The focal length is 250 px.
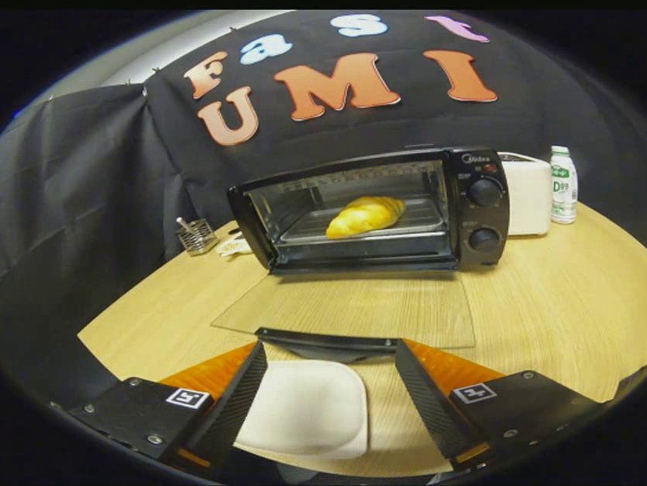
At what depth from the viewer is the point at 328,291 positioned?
0.36 m

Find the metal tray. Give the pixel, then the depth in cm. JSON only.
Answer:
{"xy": [415, 218], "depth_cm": 35.0}

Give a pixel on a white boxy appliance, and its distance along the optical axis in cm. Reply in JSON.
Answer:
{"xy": [528, 193], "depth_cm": 30.3}

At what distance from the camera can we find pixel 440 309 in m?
0.27

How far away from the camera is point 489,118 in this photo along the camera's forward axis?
552mm

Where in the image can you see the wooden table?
(563, 302)

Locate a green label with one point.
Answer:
[563, 186]

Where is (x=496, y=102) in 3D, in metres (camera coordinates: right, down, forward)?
(0.512, -0.500, 0.508)

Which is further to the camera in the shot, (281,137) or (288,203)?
(281,137)

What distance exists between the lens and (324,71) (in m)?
0.63

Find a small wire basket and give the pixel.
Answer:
(196,236)

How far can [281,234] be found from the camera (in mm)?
421

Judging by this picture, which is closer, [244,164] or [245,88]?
[245,88]

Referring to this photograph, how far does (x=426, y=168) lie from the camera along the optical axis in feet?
0.84

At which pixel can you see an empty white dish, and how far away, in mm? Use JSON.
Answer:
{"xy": [307, 419], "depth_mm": 165}

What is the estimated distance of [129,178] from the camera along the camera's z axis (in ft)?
2.57

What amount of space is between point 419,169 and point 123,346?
0.57 meters

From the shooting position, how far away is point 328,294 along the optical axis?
1.155 feet

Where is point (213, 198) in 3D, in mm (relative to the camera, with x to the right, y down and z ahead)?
(-484, -230, 1039)

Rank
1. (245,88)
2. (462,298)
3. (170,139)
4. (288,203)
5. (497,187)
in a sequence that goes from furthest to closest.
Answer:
(170,139) → (245,88) → (288,203) → (462,298) → (497,187)

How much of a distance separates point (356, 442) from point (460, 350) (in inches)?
5.60

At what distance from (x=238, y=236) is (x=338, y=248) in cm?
43.5

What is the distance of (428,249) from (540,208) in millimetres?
238
